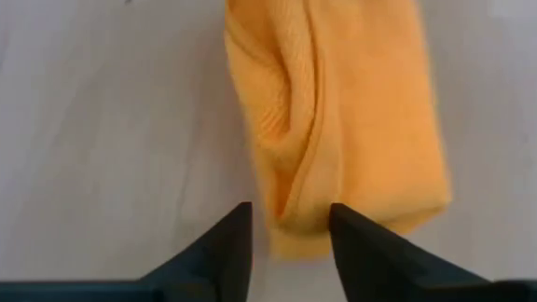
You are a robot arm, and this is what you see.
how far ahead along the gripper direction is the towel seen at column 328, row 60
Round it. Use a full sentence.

The forward offset of the towel seen at column 328, row 60 from the gripper's fingertips along the tool axis is 1 in.

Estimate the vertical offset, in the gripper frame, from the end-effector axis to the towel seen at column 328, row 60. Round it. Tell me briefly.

Move 2 in up.

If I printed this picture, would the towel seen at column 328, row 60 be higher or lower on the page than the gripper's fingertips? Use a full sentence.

The towel seen at column 328, row 60 is higher in the picture.

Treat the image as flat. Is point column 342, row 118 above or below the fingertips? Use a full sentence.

Point column 342, row 118 appears above the fingertips in the image.

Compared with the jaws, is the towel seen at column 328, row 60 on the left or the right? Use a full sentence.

The towel seen at column 328, row 60 lies to the gripper's right.

